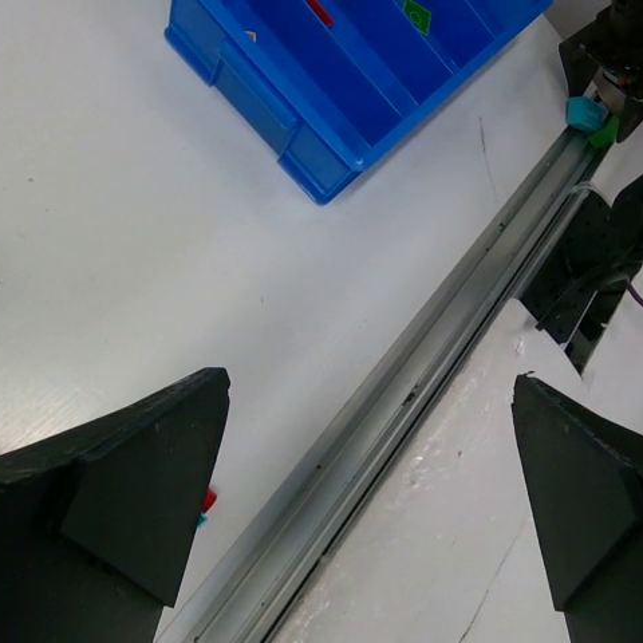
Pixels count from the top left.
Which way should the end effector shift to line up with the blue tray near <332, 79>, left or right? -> I'm going with left.
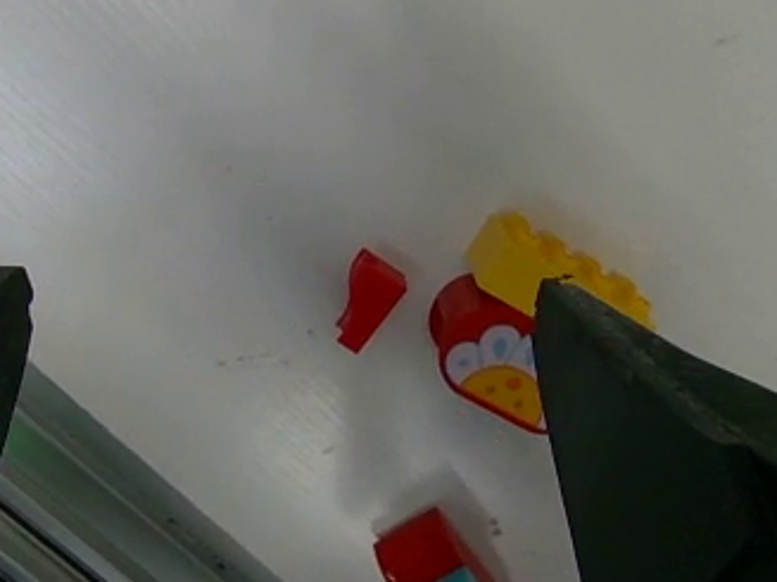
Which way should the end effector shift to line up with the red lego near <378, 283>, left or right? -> I'm going with right.
